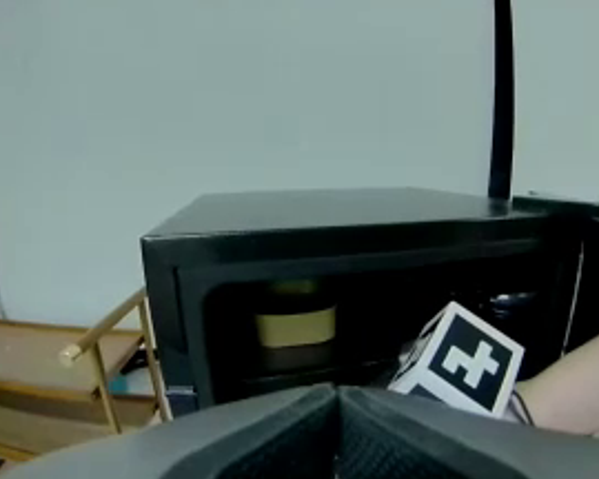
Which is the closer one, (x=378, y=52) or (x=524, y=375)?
(x=524, y=375)

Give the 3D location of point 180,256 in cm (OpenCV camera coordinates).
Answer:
(-7.6, 1.1, 21.1)

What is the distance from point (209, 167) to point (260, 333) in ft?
2.271

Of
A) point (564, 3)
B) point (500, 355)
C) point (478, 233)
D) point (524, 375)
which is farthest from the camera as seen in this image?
point (564, 3)

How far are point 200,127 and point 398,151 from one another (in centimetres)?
59.9

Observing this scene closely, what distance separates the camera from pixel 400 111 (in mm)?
953

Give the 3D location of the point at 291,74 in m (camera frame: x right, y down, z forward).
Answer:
(-0.029, -0.481, 0.915)

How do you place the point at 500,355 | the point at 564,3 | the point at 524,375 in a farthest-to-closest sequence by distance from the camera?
the point at 564,3 > the point at 524,375 > the point at 500,355

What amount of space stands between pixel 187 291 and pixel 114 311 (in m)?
0.617

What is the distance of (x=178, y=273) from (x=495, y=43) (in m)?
1.206

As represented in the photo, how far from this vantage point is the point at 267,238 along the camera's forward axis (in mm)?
219

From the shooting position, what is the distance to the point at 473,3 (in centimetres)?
87.1

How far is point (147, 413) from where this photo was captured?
864 millimetres

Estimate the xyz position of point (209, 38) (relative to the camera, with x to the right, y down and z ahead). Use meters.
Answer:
(-0.273, -0.583, 0.882)

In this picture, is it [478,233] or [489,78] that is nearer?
[478,233]

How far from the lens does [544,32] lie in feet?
2.851

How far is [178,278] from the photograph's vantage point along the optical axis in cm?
21.6

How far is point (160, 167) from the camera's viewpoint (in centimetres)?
96.4

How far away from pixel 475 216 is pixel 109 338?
3.053ft

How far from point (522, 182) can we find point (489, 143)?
184 millimetres

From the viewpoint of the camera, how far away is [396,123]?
3.153 ft

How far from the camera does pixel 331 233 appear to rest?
0.226 metres
